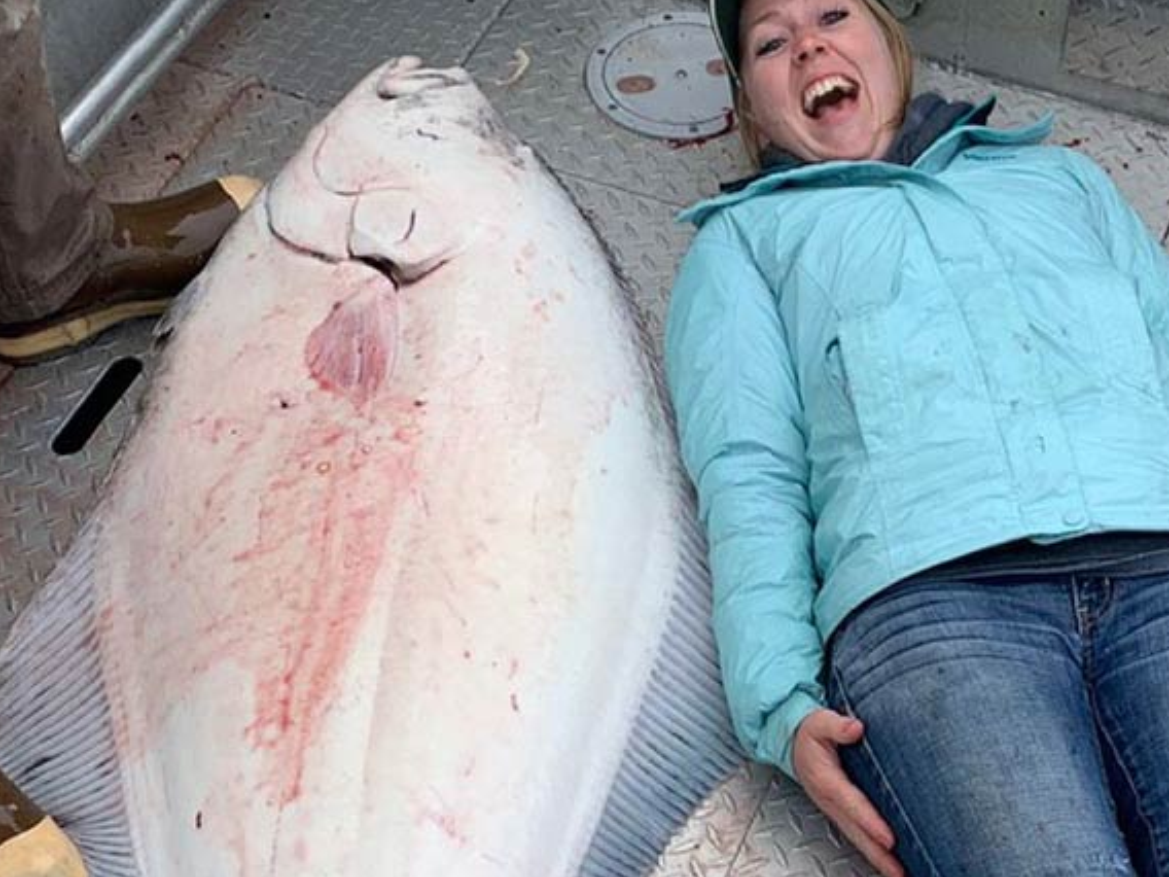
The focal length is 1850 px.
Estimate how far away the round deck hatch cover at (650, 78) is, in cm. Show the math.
Edge pixels: (584, 78), (728, 78)
Actual span: about 22.2 cm
Span in the image = 728 - 584 = 144 px
Depth = focal length * actual span / span in the image = 1850 * 22.2 / 144 = 285.2 cm
